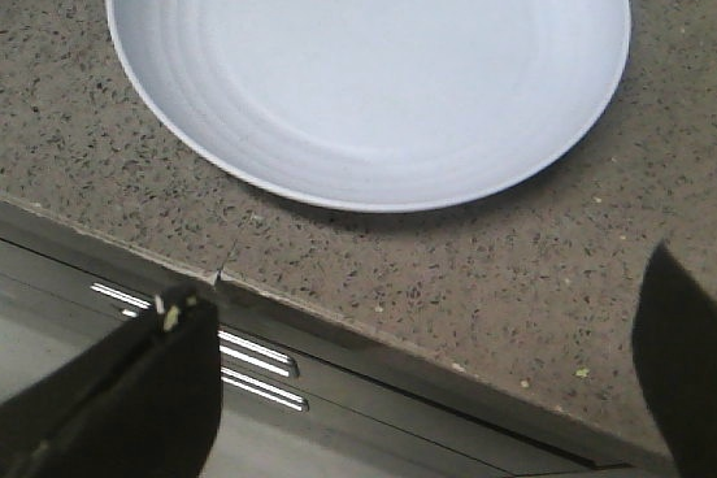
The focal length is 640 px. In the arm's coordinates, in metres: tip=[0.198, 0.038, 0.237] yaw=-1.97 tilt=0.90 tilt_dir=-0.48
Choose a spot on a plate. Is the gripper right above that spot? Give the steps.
Plate: at (372, 33)
Where the gripper would land: (389, 428)
Error right in the image ≈ -0.010 m
Error up in the image ≈ 0.170 m
Image right, in the arm's axes = (cos(yaw), sin(yaw)) = (cos(-1.97), sin(-1.97)) = (-0.389, -0.921)
Image up, in the arm's axes = (-sin(yaw), cos(yaw)) = (0.921, -0.389)
Move = error right × image right + error up × image up = -0.010 × (-0.389, -0.921) + 0.170 × (0.921, -0.389) = (0.160, -0.057) m
Target = tip + move = (0.198, 0.038) + (0.160, -0.057) = (0.358, -0.019) m
Distance to move = √(0.160² + (-0.057)²) = 0.170 m
Lined up (within 0.02 m)? 0.170 ≥ 0.02, so no
